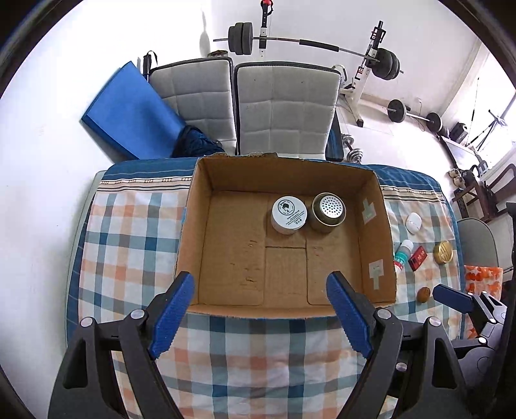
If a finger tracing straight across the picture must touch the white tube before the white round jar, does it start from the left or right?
Right
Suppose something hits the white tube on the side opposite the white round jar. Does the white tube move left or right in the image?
Left
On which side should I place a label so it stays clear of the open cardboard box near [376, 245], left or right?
Left
